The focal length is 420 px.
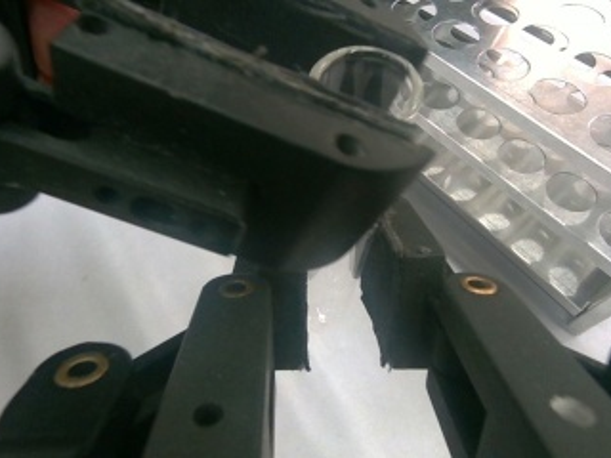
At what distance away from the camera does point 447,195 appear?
20.0cm

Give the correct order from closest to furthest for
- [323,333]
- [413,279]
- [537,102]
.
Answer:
[413,279], [537,102], [323,333]

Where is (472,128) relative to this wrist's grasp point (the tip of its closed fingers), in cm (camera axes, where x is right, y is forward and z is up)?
(6.3, 6.3, 4.9)

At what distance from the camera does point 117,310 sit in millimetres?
184

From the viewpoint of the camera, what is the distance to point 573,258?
6.35 inches

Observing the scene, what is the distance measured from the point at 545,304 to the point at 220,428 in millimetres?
171

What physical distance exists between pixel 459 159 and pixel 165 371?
0.154 metres

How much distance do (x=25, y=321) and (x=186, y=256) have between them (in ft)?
0.244

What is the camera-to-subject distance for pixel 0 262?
19.8 centimetres

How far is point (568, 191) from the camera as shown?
15.5 cm

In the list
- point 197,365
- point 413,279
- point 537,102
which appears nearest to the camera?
point 197,365

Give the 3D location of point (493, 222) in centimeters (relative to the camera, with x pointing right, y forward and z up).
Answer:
(8.5, 18.7, 0.3)

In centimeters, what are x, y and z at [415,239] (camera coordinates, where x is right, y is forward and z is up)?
(2.5, 9.4, -0.2)

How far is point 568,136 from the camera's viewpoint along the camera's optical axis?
0.439ft

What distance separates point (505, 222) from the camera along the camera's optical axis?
0.182 m

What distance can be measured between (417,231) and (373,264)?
0.014 meters

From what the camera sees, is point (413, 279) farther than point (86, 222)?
No

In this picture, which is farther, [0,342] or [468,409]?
[0,342]

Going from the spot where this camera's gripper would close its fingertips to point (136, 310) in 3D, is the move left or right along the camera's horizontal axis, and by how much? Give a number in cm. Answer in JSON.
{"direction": "left", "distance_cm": 8.3}

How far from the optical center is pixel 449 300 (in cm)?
8.2

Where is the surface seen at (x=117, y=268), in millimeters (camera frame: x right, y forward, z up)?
(-89, 195, -18)

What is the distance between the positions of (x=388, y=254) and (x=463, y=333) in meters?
0.025

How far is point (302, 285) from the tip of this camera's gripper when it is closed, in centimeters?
2.3

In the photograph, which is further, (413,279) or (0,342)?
(0,342)

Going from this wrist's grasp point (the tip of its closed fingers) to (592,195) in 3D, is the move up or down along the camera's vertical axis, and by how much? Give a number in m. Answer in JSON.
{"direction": "up", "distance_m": 0.019}

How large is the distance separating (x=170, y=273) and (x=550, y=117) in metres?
0.165

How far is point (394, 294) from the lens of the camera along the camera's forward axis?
0.298ft
